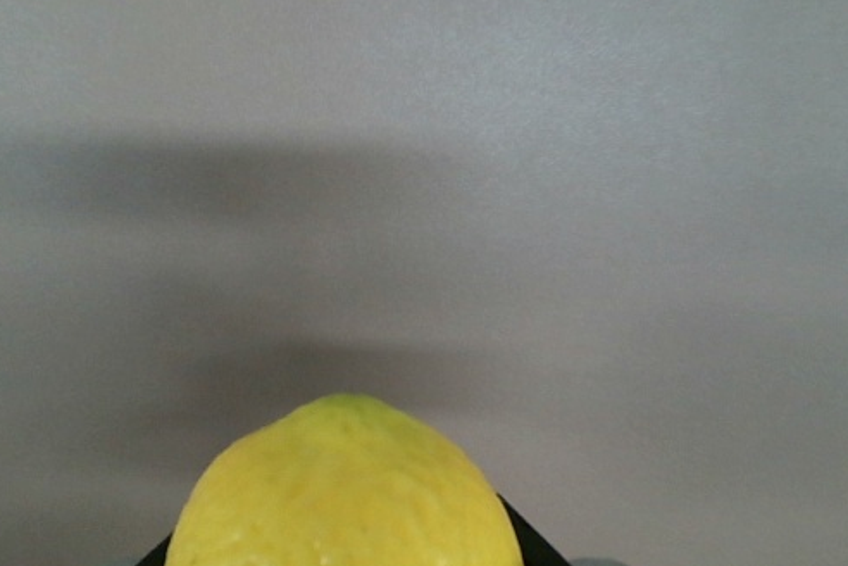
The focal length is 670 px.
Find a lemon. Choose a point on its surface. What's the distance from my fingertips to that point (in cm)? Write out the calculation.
Where the fingertips would meet: pixel (362, 506), depth ~ 16.4 cm
Lemon: pixel (345, 544), depth ~ 10.1 cm
Ahead = object depth - fingertip depth = 10.1 - 16.4 = -6.3 cm
Right of the fingertips ~ 0.2 cm
Down from the fingertips ~ -1.7 cm
Distance = sqrt(ahead**2 + right**2 + down**2) = sqrt((-6.3)**2 + 0.2**2 + (-1.7)**2) = 6.5 cm
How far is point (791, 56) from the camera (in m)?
0.24
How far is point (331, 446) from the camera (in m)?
0.12
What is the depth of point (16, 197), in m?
0.25
